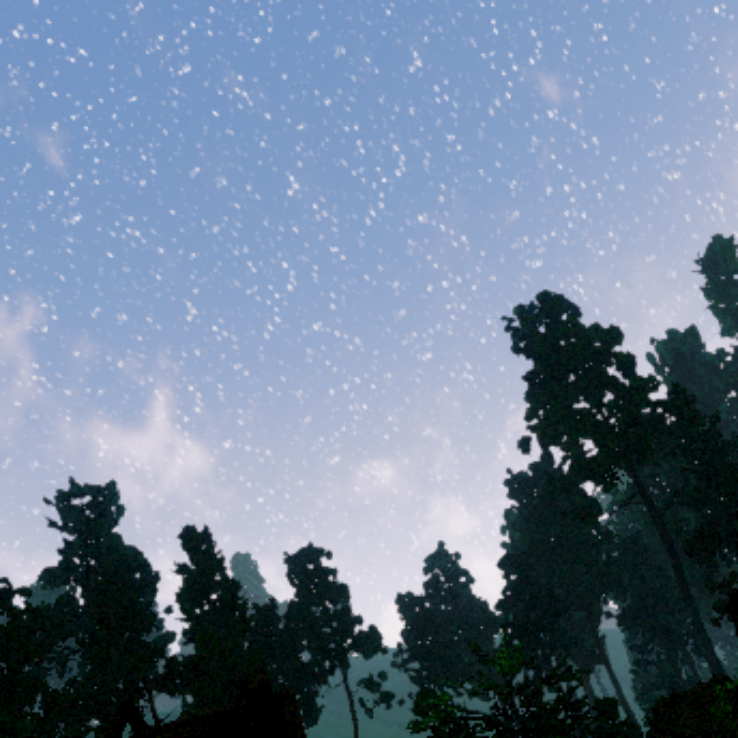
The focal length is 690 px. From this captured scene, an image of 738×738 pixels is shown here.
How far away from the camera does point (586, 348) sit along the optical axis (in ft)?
254

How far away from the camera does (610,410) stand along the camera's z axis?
7350 centimetres

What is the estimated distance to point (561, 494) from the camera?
73493 millimetres

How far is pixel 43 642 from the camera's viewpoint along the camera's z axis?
6349cm

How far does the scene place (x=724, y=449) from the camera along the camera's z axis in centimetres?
6896

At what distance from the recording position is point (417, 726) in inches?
2003

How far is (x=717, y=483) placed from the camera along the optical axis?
66361mm

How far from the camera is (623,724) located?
47.6 meters

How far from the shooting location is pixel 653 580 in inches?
2909
